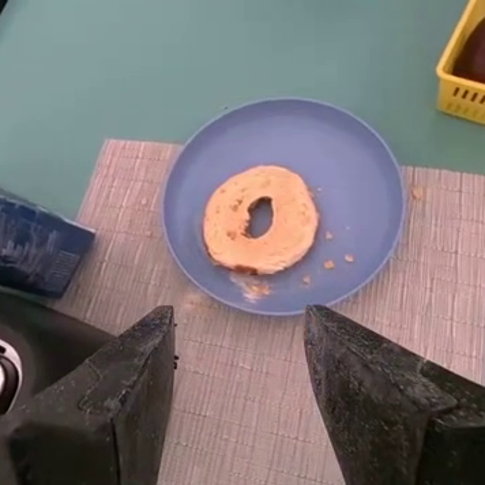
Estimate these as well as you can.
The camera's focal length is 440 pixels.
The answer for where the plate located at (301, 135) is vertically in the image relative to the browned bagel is up.
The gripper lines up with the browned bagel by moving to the right.
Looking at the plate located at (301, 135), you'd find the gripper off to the left in this shot.
